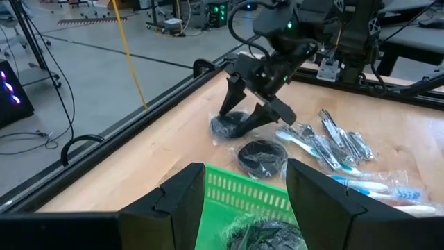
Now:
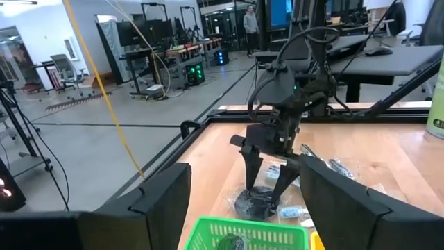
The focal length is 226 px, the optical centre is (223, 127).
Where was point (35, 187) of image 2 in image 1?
[43, 100]
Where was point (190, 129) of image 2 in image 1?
[203, 69]
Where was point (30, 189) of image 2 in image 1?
[39, 101]
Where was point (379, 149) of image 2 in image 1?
[407, 133]
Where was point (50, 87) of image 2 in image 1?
[64, 0]
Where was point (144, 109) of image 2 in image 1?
[158, 43]
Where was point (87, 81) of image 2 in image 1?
[103, 0]
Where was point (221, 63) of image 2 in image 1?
[248, 8]
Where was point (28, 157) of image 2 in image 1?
[37, 69]
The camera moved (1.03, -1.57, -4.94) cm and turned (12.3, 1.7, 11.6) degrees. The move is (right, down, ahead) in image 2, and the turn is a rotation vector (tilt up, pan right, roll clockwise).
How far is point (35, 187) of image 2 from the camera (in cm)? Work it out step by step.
In image 1: (43, 100)
Lens distortion: small
Corrected for the turn = (43, 100) rotated by (-12.3, -1.7, -11.6) degrees = (32, 187)
Shift in x = 32 - 35 = -3 px, too small to triangulate
Depth: about 223.2 cm
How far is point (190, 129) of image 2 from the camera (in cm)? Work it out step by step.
In image 1: (203, 69)
Lens distortion: small
Corrected for the turn = (203, 69) rotated by (-12.3, -1.7, -11.6) degrees = (191, 124)
Shift in y = 124 - 129 = -5 px, too small to triangulate
Depth: about 77.4 cm
